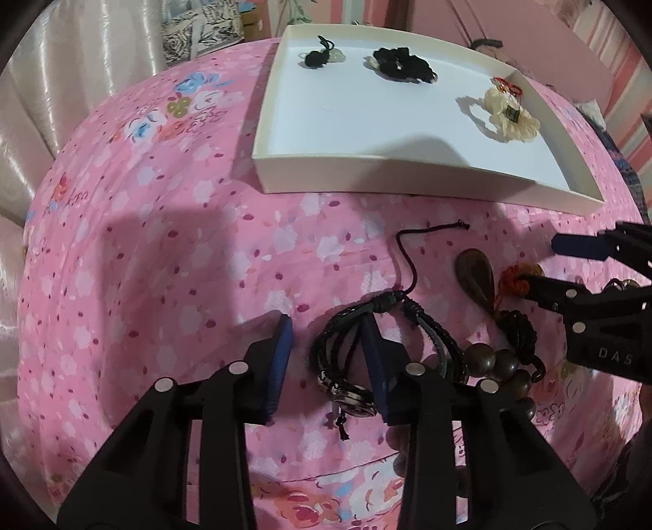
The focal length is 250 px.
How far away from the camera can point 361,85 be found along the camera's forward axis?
0.629 feet

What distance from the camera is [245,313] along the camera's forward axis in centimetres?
12.4

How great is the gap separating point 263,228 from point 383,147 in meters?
0.102

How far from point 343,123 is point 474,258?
13.4cm

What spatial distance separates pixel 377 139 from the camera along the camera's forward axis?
167 millimetres

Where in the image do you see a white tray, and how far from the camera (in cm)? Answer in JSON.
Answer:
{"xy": [309, 185], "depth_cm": 14.2}

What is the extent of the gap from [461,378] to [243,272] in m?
0.124

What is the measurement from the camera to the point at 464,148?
0.169 metres

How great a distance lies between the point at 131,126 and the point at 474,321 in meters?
0.326

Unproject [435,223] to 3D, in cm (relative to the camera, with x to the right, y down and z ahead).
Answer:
(6.9, -2.3, 14.6)

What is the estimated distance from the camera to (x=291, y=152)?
16.0 cm

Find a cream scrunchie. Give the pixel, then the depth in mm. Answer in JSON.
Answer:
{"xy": [509, 115], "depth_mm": 176}

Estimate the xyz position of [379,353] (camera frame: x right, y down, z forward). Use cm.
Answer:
(1.9, 3.3, 8.5)

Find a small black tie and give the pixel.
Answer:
(320, 57)

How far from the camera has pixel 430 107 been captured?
185 mm

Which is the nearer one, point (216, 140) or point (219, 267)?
point (219, 267)

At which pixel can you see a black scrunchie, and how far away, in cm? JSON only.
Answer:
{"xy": [400, 65], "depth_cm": 19.7}

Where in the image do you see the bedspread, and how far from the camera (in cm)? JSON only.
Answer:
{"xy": [142, 265], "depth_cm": 12.7}

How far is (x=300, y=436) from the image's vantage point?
0.338 ft

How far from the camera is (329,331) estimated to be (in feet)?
0.387

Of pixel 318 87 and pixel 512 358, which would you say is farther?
pixel 318 87

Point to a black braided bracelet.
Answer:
(432,330)

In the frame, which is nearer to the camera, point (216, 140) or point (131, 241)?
point (131, 241)
